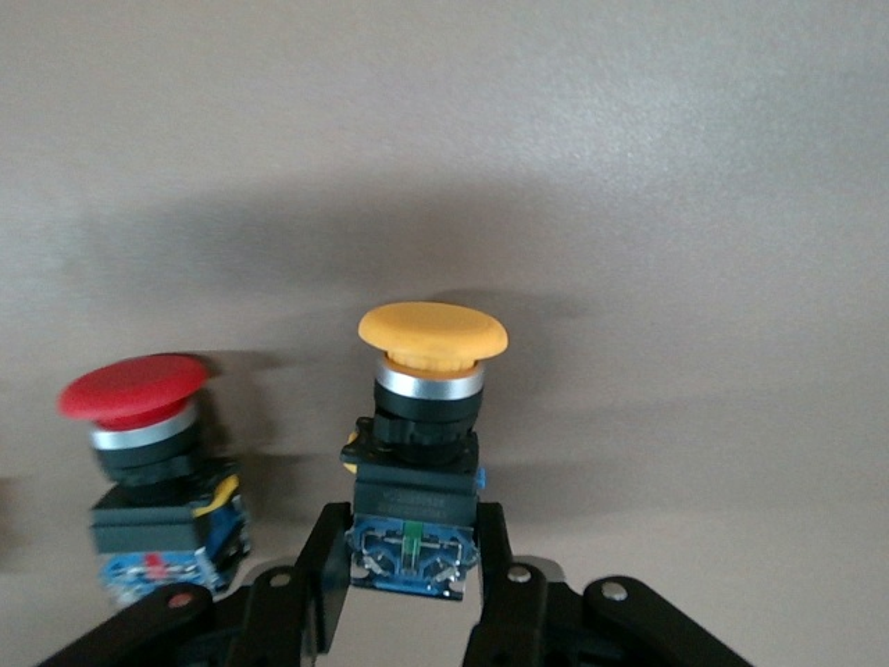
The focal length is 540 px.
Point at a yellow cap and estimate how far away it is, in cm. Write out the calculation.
Pixel: (431, 336)
Opposite edges: (358, 330), (508, 344)
Size in the image = sqrt((508 - 358)^2 + (344 - 330)^2) = 151 px
Real size: about 3.9 cm
Depth = focal length * real size / size in the image = 540 * 3.9 / 151 = 13.9 cm
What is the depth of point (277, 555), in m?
0.19
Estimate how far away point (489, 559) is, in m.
0.13
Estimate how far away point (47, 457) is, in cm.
19.0
